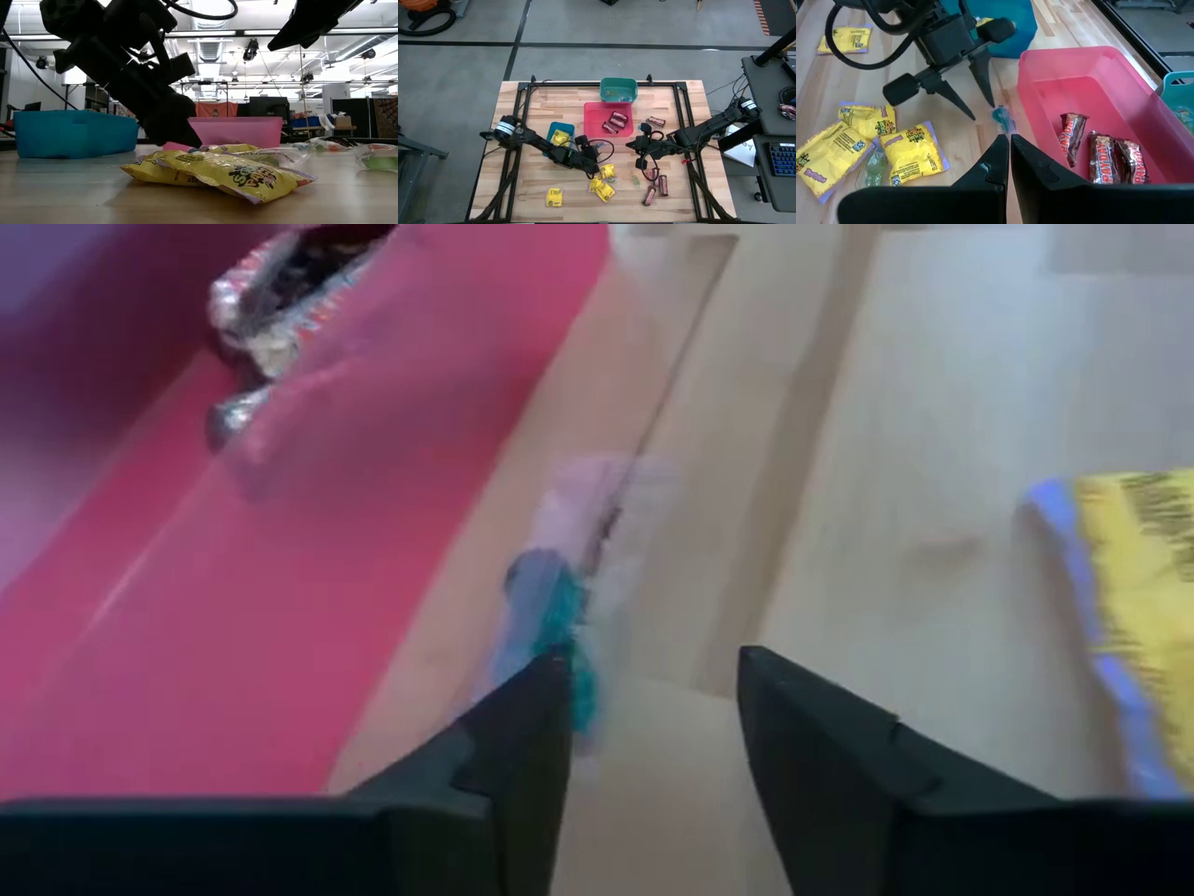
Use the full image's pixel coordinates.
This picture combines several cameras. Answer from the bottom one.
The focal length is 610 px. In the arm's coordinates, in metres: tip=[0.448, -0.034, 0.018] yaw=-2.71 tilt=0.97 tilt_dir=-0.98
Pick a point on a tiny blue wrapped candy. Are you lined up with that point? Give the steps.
Tiny blue wrapped candy: at (547, 620)
Where the gripper would land if lowered straight down: (672, 710)
Error right in the image: about -0.026 m
Error up in the image: about 0.022 m
Image right, in the arm's axes = (cos(yaw), sin(yaw)) = (cos(-2.71), sin(-2.71)) = (-0.908, -0.418)
Image up, in the arm's axes = (-sin(yaw), cos(yaw)) = (0.418, -0.908)
Move = error right * image right + error up * image up = -0.026 * (-0.908, -0.418) + 0.022 * (0.418, -0.908) = (0.033, -0.009) m
Target = tip + move = (0.448, -0.034) + (0.033, -0.009) = (0.481, -0.043) m
Length of the move = sqrt(0.033^2 + (-0.009)^2) = 0.034 m
Lined up (within 0.02 m)? 0.034 >= 0.02, so no
